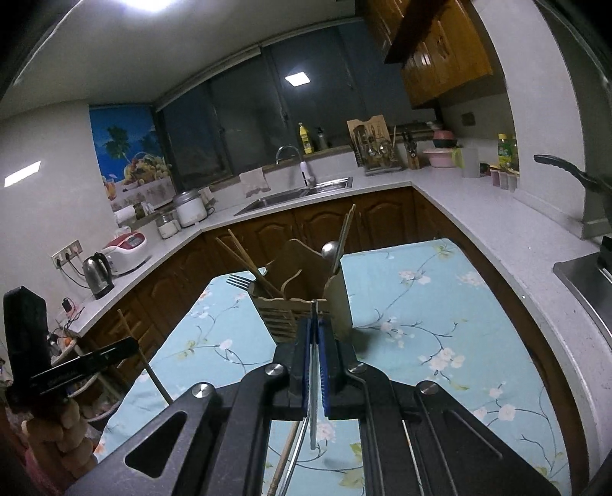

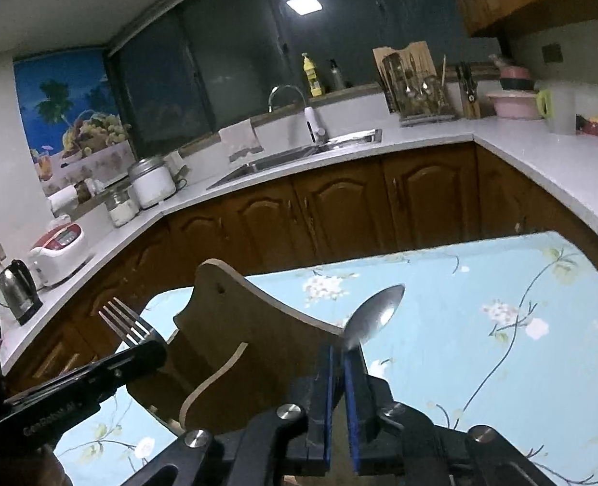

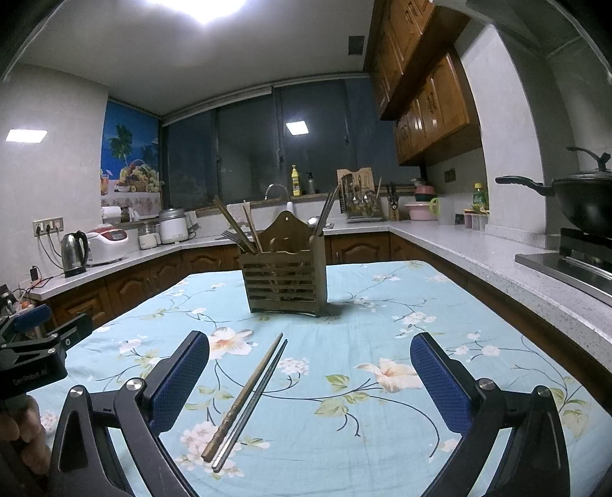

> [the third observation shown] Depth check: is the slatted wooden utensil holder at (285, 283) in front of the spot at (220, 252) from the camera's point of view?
Yep.
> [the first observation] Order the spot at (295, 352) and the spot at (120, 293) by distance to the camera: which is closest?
spot at (295, 352)
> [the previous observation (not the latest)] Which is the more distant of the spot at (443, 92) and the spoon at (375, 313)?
spot at (443, 92)
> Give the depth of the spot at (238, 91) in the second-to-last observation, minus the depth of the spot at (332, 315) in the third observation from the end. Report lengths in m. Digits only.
1.386
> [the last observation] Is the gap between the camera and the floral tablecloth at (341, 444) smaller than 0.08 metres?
Nope.
